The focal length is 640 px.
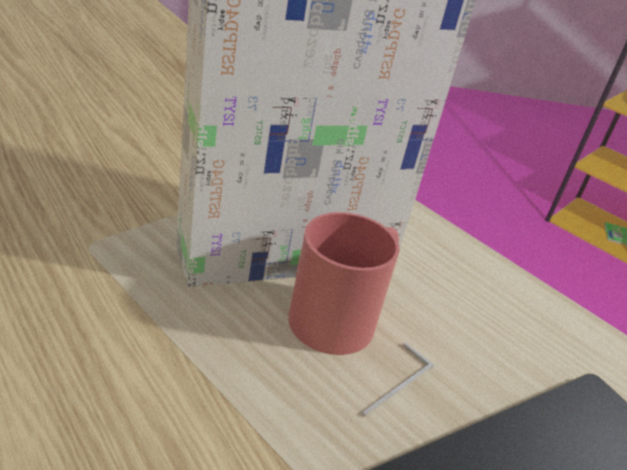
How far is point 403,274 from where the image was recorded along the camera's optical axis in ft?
2.065

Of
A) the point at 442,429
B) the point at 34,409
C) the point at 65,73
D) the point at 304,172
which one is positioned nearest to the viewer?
the point at 34,409

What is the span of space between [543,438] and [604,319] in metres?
1.732

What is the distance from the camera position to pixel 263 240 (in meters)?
0.558

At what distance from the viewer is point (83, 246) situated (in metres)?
0.584

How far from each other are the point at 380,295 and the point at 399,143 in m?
0.133

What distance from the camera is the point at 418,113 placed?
0.530 m

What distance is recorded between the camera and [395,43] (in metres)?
0.484

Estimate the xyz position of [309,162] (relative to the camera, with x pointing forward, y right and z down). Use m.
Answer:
(0.524, -0.003, -0.059)

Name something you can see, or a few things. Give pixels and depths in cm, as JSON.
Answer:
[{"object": "hex key", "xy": [405, 382], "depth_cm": 50.9}, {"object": "mug", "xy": [340, 292], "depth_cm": 48.7}]

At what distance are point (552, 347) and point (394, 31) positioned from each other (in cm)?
31.5

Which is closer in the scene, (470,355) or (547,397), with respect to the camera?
(547,397)

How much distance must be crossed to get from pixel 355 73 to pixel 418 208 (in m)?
0.279

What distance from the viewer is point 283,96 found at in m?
0.480

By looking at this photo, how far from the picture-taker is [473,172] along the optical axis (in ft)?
8.856

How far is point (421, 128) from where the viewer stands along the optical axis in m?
0.540

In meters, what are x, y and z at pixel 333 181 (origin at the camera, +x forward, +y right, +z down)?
(0.544, 0.017, -0.046)
